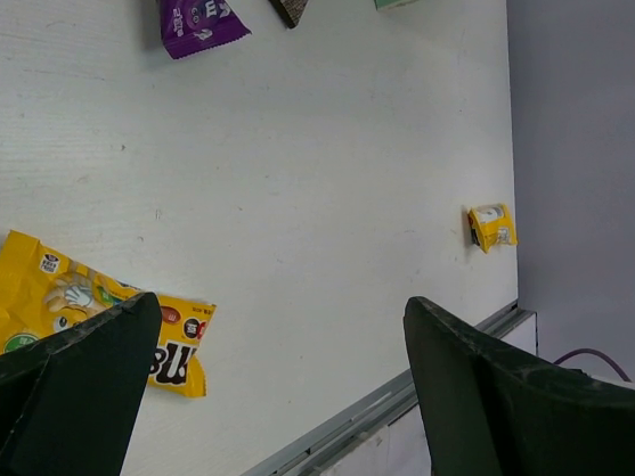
When the point at [33, 237] and the point at [267, 203] are compared by distance to the camera, the closer is the point at [33, 237].
A straight line from the point at [33, 237] to the point at [390, 265] would be 34.2 centimeters long.
The point at [148, 17] appears at a camera distance of 27.8 centimeters.
The distance of the point at [502, 183] from the point at [267, 203] is about 50.0 centimeters.
Checking the point at [502, 183] against the point at [235, 323], the farther from the camera turns out to be the point at [502, 183].
The point at [235, 323] and the point at [148, 17] sit about 21.2 centimeters from each other.
Along the optical axis, the point at [496, 331] is offset behind the point at [390, 265] by 23.8 centimeters.
